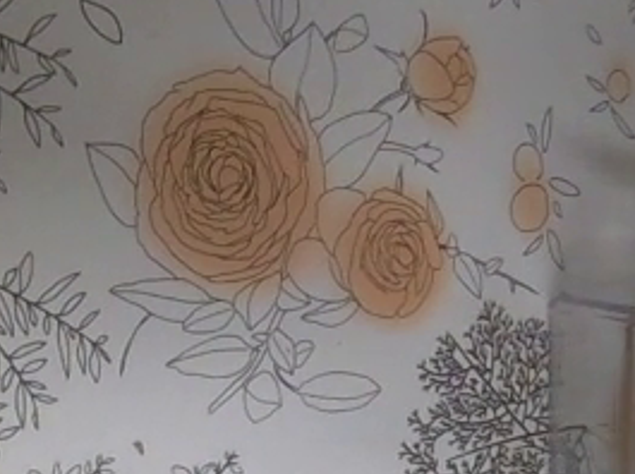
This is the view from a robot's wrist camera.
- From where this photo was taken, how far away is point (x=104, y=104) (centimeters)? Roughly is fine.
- Roughly 16 centimeters.
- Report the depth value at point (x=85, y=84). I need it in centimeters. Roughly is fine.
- Roughly 16 centimeters.
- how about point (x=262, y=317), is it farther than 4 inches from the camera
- Yep.
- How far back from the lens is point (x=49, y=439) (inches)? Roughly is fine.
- Roughly 6 inches.
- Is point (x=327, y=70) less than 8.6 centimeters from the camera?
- Nope.
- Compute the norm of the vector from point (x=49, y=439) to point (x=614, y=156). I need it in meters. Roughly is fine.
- Roughly 0.16 meters.
